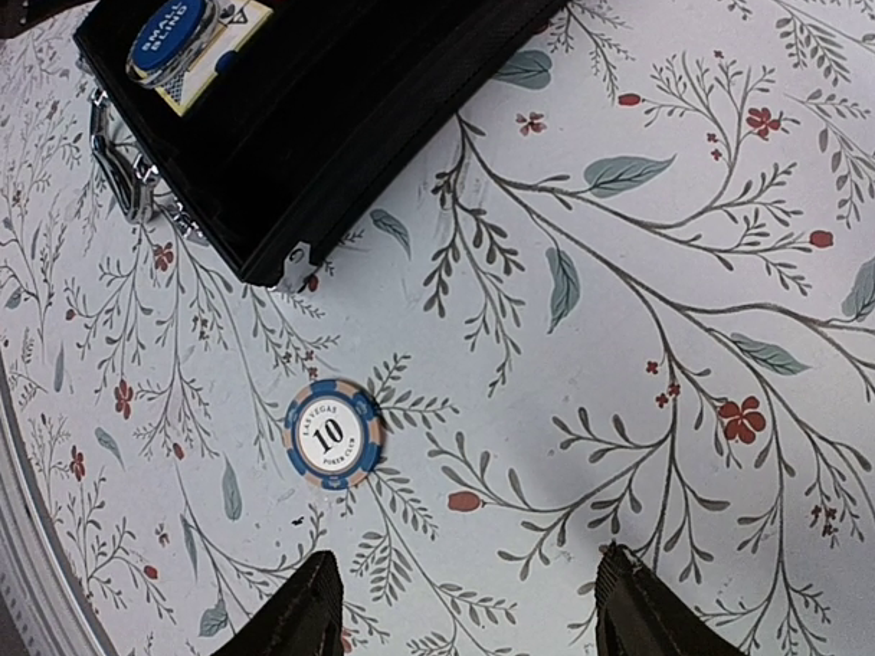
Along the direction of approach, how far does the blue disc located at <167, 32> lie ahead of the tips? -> Looks like 16.3 cm.
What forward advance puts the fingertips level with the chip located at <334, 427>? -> About 7.3 cm along the axis.
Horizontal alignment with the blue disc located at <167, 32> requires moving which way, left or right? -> That's left.
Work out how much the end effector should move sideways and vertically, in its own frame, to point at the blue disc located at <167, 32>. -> You'd move 14.6 cm left and 14.0 cm up.
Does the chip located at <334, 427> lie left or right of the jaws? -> Left, judging by the image.
